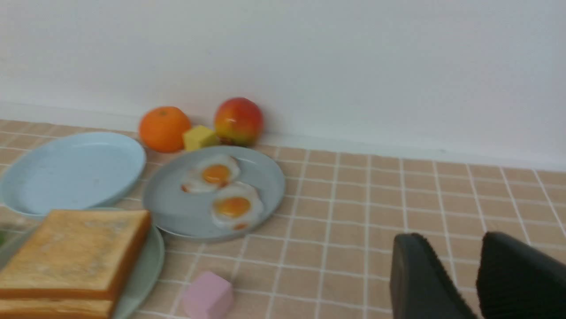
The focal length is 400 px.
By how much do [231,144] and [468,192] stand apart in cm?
34.4

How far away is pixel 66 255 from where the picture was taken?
40.7cm

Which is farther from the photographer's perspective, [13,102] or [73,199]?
[13,102]

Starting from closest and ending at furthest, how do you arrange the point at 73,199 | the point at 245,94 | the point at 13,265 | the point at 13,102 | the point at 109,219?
the point at 13,265 → the point at 109,219 → the point at 73,199 → the point at 245,94 → the point at 13,102

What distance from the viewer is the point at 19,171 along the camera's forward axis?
22.26 inches

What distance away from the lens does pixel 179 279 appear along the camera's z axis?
1.434ft

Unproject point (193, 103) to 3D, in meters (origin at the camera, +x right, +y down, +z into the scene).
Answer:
(-0.161, -0.104, 0.658)

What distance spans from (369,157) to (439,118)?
11.5 cm

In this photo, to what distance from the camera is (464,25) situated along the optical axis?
1.639 ft

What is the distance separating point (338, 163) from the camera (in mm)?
600

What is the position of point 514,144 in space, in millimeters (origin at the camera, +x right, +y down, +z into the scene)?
(325, -33, 588)

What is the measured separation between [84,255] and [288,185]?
0.264 m

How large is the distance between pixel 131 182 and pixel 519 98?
53.4 centimetres

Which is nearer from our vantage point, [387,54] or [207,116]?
[387,54]

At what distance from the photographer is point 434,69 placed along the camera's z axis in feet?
1.781

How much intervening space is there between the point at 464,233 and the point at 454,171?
123mm

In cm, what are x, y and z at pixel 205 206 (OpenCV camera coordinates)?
(-11.2, 5.1, 52.4)

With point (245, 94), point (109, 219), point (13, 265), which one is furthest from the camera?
point (245, 94)

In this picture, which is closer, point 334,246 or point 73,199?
point 334,246

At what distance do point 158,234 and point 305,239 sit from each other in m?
0.170

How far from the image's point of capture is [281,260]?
1.499ft

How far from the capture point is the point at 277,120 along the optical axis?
25.52 inches

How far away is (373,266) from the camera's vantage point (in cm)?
44.9
